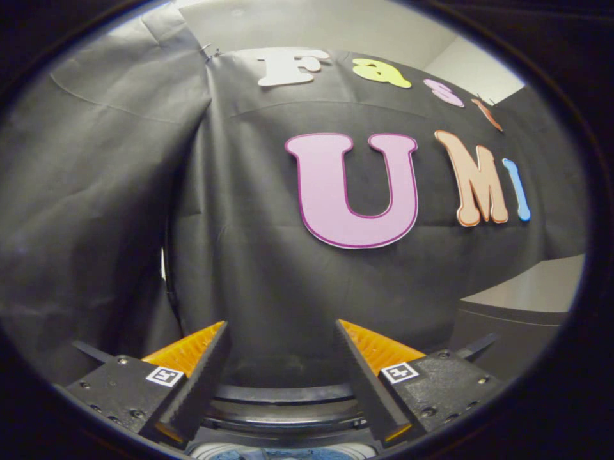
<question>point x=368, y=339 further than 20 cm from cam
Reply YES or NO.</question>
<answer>NO</answer>
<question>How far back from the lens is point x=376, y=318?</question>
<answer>About 31.9 cm.</answer>
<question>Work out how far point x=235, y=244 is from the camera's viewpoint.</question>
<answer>I'd estimate 34.2 cm.</answer>
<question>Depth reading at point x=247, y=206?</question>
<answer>Estimated at 35.1 cm.</answer>
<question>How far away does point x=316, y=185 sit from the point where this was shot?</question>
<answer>Somewhere near 34.9 cm.</answer>
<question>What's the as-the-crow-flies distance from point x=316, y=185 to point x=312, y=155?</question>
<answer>It's about 6.9 cm.</answer>
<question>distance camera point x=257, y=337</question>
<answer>Somewhere near 31.6 cm.</answer>
